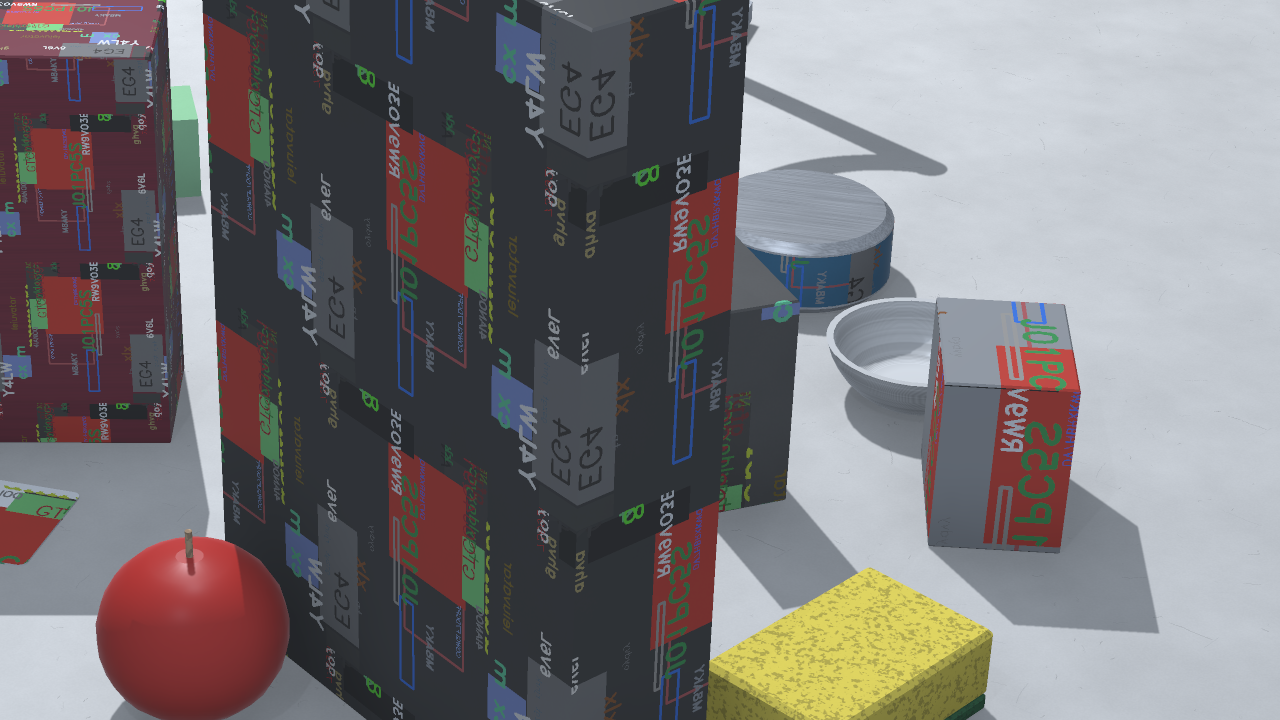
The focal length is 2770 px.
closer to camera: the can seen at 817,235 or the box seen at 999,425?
the box

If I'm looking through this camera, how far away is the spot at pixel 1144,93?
roughly 148 centimeters

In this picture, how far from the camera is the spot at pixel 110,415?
roughly 112 centimeters

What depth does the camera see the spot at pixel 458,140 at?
roughly 82 centimeters

